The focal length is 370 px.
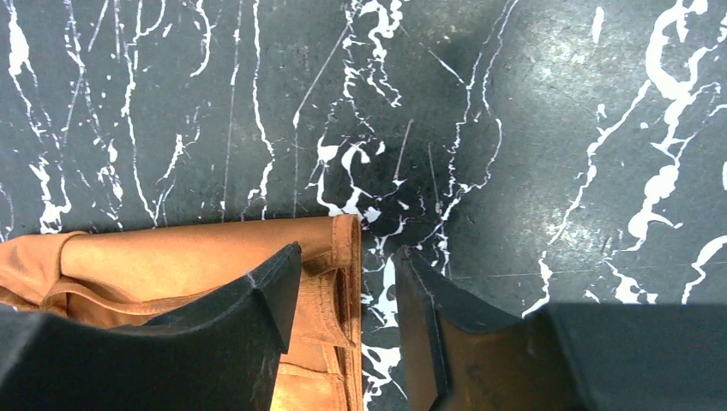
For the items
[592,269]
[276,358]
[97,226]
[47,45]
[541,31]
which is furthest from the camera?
[97,226]

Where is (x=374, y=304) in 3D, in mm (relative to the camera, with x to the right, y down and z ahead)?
(5, 48, 187)

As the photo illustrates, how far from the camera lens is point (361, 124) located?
0.508ft

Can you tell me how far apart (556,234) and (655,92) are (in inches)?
2.32

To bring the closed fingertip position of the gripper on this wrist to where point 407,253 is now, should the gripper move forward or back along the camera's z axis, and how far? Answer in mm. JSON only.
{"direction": "back", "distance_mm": 19}

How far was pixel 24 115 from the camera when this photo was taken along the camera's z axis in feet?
0.676

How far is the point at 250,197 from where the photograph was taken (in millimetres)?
184

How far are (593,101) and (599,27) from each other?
0.023 m

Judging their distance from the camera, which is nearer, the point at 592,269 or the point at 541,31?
the point at 541,31

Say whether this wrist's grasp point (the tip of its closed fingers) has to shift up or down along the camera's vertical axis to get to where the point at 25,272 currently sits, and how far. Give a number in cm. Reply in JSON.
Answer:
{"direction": "down", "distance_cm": 2.2}

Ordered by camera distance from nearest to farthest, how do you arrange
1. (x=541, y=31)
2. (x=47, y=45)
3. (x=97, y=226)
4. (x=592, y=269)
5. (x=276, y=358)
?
(x=276, y=358) → (x=541, y=31) → (x=592, y=269) → (x=47, y=45) → (x=97, y=226)

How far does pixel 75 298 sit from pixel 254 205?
0.493 feet

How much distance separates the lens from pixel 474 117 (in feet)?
0.464

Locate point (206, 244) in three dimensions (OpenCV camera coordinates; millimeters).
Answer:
(-81, 18, 189)

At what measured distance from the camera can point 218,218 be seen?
19.5cm

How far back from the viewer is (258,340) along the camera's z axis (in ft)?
0.284

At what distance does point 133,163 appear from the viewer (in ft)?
0.646

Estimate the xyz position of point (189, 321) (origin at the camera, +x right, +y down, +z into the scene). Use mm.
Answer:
(-34, 22, 72)

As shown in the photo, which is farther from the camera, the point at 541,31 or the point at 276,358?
the point at 541,31

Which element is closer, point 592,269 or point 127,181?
point 592,269

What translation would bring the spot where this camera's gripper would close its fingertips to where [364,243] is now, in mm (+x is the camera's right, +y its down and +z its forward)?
(8, -1, 26)

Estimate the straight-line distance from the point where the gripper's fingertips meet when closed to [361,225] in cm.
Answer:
2.6

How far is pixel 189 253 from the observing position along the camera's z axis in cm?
19.5

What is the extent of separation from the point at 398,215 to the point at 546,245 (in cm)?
6.2

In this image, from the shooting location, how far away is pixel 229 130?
0.173m

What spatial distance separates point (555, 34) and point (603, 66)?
0.019 m

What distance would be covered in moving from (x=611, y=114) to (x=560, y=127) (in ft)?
0.054
